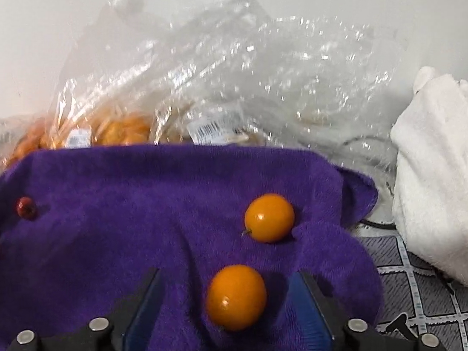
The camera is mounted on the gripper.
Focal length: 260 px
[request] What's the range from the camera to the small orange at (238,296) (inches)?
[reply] 5 in
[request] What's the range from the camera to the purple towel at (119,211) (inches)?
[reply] 8 in
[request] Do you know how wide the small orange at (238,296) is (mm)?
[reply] 30 mm
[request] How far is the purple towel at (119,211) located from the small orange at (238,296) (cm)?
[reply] 14 cm
